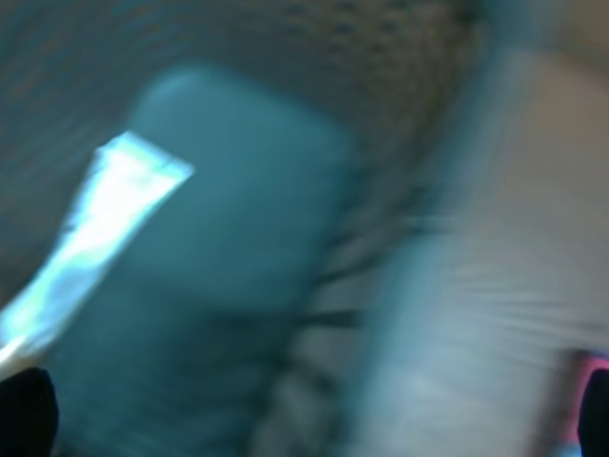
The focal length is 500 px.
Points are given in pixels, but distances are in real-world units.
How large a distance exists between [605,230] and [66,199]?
1.640 feet

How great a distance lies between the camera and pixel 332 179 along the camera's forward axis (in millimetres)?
463

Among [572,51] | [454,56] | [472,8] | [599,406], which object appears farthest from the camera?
[572,51]

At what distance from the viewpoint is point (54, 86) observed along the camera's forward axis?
13.48 inches

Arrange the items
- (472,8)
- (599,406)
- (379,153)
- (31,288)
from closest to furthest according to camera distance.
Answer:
(599,406)
(472,8)
(31,288)
(379,153)

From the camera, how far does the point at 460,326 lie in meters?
0.47

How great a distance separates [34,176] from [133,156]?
0.325ft

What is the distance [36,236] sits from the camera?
0.39 metres

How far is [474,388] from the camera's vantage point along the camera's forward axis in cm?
45.9

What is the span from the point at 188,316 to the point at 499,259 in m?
0.30

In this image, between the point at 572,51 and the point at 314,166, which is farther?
the point at 572,51

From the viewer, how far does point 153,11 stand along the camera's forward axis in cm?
39.1

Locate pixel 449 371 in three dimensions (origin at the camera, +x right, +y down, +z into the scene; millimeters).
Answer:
(134, 132, 461)

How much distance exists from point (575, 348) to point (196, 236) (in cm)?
36.9

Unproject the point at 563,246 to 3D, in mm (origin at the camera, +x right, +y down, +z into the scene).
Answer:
(254, 18, 485)

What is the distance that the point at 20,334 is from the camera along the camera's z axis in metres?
0.40

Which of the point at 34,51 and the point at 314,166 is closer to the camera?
the point at 34,51

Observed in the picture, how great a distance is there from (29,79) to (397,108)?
0.27m

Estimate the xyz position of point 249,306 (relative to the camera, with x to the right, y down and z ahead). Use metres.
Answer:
(-0.048, 0.068, 0.440)

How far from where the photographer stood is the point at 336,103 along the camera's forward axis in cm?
46.2

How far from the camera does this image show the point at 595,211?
0.49m

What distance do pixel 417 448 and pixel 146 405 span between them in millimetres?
240

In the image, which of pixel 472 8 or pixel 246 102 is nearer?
pixel 472 8
